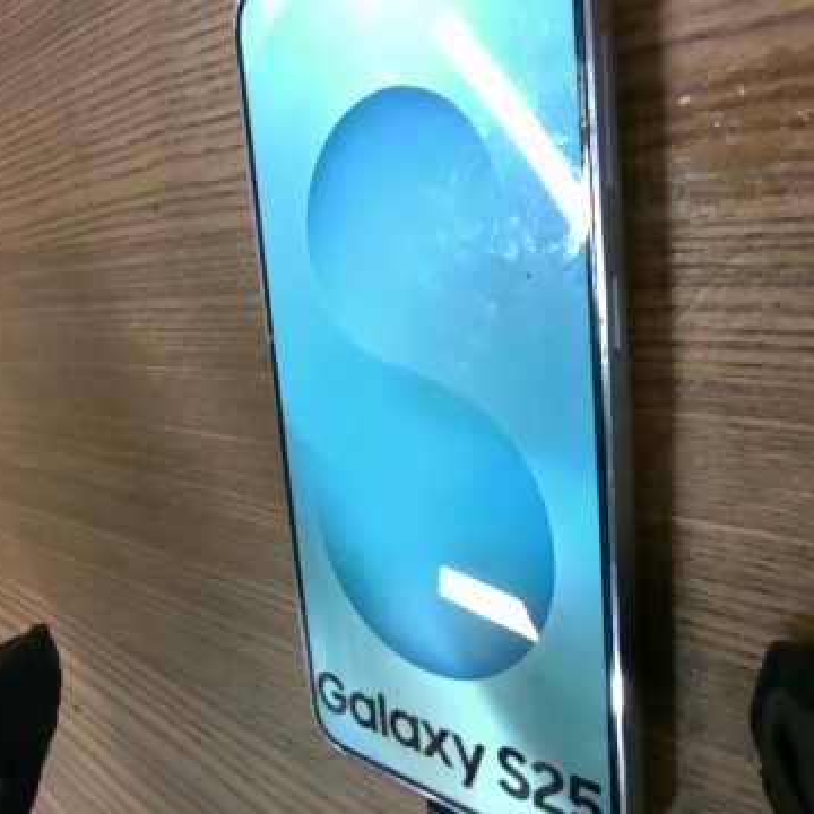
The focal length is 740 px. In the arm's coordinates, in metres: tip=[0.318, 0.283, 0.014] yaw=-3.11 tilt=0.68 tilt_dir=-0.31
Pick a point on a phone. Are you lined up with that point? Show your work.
Phone: at (426, 102)
Going straight down, the gripper lands at: (501, 608)
Offset right in the image ~ -0.016 m
Offset up in the image ~ 0.075 m
Image right, in the arm's axes = (cos(yaw), sin(yaw)) = (cos(-3.11), sin(-3.11)) = (-1.000, -0.032)
Image up, in the arm's axes = (-sin(yaw), cos(yaw)) = (0.032, -1.000)
Move = offset right * image right + offset up * image up = -0.016 * (-1.000, -0.032) + 0.075 * (0.032, -1.000) = (0.018, -0.074) m
New position = tip + move = (0.318, 0.283) + (0.018, -0.074) = (0.336, 0.209) m
Length of the move = sqrt(0.018**2 + (-0.074)**2) = 0.076 m
Lined up (within 0.02 m)? 0.076 >= 0.02, so no
